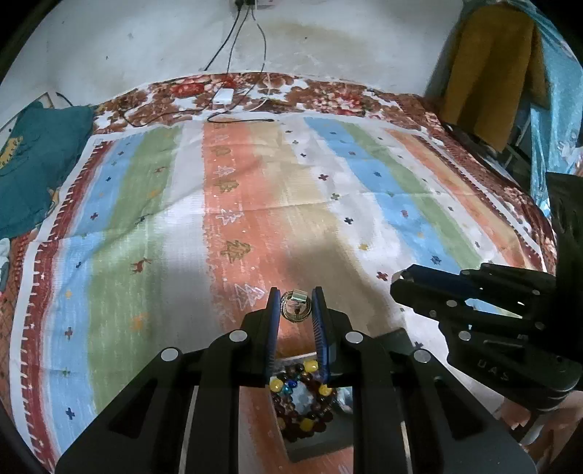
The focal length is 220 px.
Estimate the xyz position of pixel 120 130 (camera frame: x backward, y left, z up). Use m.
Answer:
(-0.476, 0.549, 0.345)

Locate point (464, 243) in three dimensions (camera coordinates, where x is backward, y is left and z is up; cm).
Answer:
(-39.5, -37.4, -0.5)

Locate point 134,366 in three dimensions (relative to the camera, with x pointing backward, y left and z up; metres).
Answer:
(-0.167, 0.175, -0.136)

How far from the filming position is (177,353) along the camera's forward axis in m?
0.065

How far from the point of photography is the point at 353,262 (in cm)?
31.6

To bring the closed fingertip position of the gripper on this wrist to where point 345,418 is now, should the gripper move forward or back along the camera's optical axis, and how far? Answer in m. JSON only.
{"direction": "forward", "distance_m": 0.046}

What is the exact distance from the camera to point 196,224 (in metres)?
0.314

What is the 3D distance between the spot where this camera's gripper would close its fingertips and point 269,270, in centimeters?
16.0

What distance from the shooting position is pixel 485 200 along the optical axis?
573 millimetres

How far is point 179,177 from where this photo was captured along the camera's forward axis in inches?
14.78

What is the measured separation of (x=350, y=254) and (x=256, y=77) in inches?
32.90

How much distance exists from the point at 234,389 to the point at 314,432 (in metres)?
0.182

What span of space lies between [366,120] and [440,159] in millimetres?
332

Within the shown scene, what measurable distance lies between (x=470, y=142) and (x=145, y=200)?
1.449 m

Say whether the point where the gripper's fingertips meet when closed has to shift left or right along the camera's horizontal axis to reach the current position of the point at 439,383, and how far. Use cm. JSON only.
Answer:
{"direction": "right", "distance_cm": 4.7}

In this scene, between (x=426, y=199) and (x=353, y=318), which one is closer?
(x=353, y=318)

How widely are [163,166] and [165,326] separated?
336mm

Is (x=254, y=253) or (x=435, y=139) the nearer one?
(x=254, y=253)

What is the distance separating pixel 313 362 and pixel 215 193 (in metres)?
0.292

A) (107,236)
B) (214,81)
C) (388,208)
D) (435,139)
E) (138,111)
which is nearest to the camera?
(107,236)

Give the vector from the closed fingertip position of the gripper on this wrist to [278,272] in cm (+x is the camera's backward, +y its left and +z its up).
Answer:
(-15.6, 2.2, -0.6)

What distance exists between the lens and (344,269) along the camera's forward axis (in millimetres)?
304

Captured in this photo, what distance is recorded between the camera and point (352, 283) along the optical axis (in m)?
0.291

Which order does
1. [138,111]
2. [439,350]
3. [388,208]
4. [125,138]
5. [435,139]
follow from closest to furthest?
[439,350]
[388,208]
[125,138]
[138,111]
[435,139]

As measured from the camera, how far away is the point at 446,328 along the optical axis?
0.093m

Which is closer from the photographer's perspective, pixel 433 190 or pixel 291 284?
pixel 291 284

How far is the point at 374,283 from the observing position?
0.963ft
